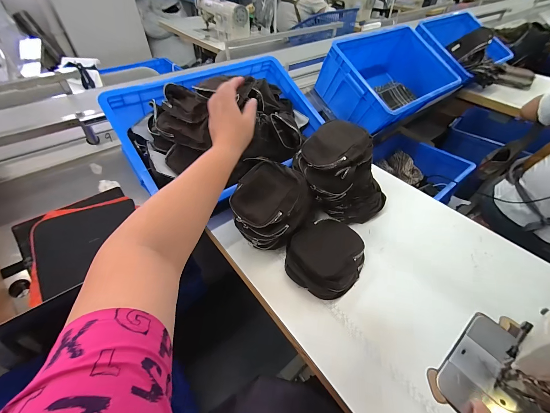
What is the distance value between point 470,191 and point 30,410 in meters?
1.89

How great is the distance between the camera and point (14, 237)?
59.8cm

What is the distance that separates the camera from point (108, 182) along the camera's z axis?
69.5 cm

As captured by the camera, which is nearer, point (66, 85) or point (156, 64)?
point (66, 85)

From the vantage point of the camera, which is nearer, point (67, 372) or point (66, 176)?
point (67, 372)

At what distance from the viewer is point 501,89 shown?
3.680 ft

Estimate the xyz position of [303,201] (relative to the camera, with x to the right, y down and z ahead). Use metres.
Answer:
(0.061, -0.011, 0.528)

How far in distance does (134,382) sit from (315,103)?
1.09m

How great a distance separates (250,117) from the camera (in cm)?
43.5

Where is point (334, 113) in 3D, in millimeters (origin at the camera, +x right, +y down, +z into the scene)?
(252, -389, 1045)

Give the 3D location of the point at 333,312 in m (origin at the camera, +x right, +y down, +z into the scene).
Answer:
(0.109, 0.198, 0.466)

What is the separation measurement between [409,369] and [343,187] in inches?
13.41

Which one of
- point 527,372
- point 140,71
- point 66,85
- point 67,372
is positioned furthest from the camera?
point 140,71

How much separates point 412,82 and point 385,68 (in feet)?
0.48

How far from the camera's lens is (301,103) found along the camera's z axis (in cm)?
76.1

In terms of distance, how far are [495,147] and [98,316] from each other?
73.73 inches

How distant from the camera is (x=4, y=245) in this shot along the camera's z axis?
1.908ft

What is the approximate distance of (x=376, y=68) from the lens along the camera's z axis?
1237mm

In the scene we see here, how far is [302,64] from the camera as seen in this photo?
1.11 metres

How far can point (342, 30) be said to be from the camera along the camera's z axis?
6.389ft

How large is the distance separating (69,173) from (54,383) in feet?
2.40

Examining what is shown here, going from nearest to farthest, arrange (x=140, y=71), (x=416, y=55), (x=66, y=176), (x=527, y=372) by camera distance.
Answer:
(x=527, y=372), (x=66, y=176), (x=416, y=55), (x=140, y=71)

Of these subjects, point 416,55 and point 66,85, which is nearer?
point 66,85
